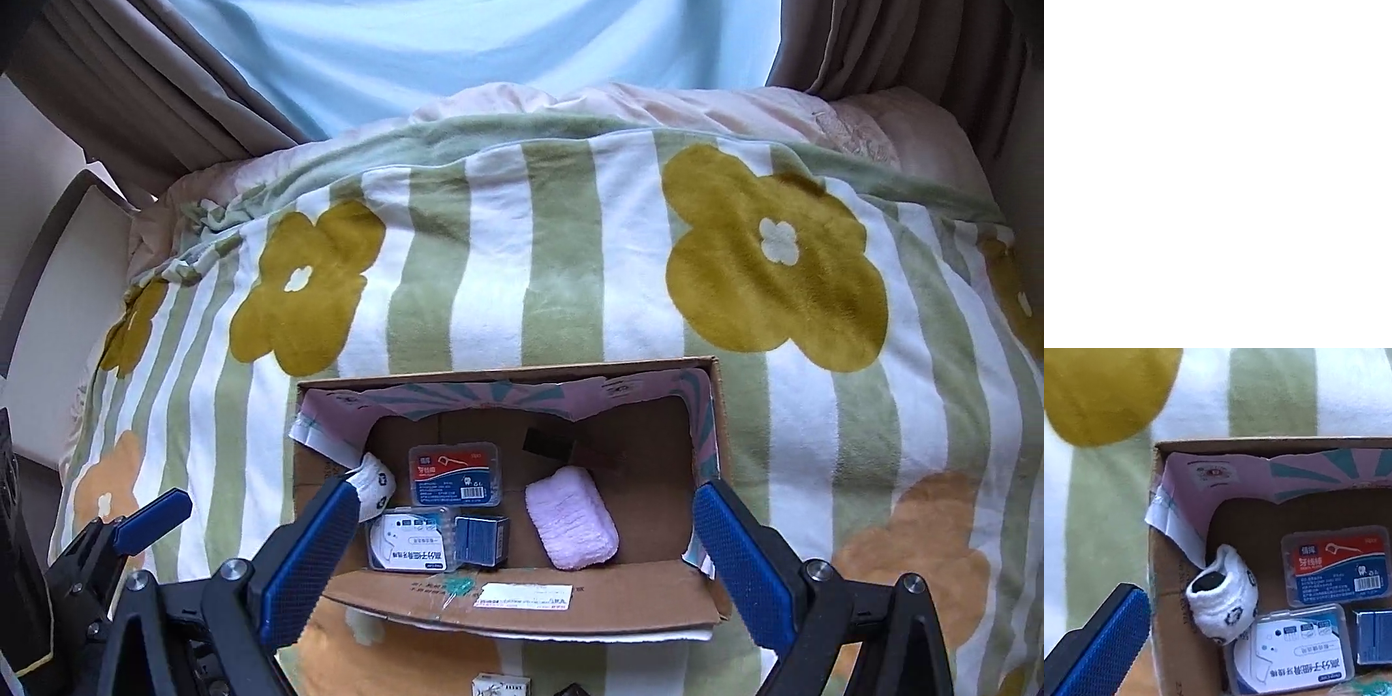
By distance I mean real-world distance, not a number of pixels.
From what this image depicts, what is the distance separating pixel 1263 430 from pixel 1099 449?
5.52 inches

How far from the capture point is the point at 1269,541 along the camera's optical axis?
0.976 feet

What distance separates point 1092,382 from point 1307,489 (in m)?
0.213

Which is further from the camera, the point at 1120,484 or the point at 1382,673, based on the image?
the point at 1120,484

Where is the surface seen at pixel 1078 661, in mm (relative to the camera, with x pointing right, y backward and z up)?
(-36, -92, -34)

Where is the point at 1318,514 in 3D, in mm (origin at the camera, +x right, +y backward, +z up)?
(74, -295, 5)

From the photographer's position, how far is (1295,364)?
31.3cm

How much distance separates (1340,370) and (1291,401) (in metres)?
0.051

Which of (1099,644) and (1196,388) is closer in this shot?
(1099,644)

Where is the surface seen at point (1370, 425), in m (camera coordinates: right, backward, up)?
(0.117, -0.291, 0.075)

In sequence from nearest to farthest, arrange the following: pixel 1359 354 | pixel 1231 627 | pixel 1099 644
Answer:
pixel 1099 644 < pixel 1231 627 < pixel 1359 354

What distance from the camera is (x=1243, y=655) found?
27.5 centimetres

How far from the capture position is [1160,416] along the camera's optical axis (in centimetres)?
32.7

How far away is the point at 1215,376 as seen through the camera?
32.3 cm

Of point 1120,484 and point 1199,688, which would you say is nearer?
point 1199,688

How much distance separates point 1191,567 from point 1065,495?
13.5cm

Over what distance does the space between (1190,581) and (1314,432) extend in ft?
0.477

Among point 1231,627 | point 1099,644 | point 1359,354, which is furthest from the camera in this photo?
point 1359,354

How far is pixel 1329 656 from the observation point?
0.264 m

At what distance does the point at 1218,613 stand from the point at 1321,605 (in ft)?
0.262

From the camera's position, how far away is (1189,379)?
32.6 cm

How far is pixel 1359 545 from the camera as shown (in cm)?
27.6

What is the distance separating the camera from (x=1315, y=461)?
23.2 cm
